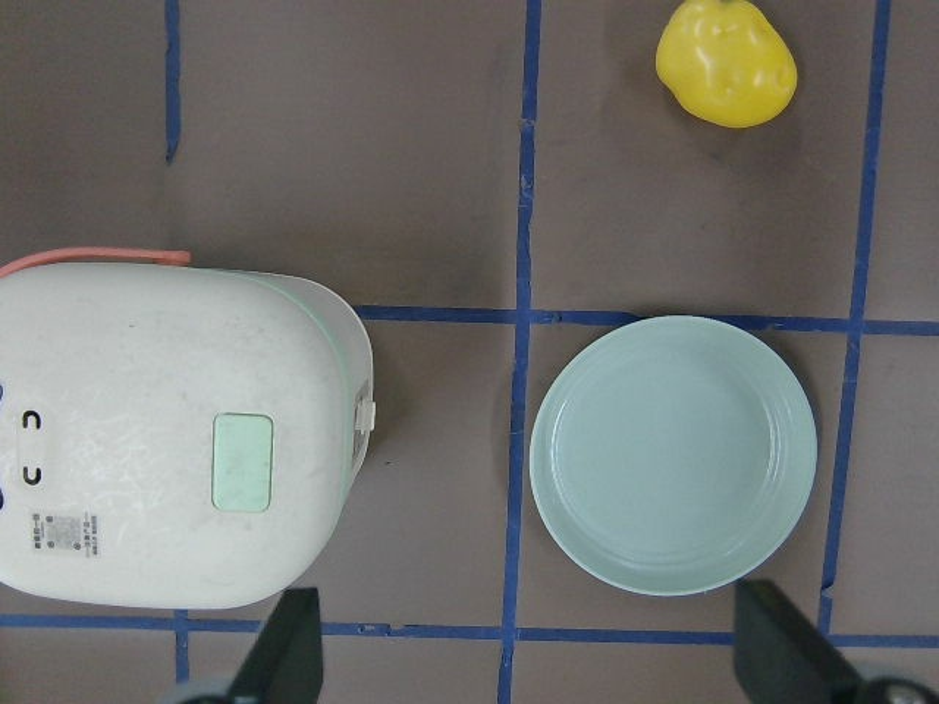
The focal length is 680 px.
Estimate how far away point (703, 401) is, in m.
0.48
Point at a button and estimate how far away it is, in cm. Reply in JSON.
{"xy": [245, 462], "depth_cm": 30.3}
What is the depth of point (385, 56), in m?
0.46
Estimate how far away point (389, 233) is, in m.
0.47
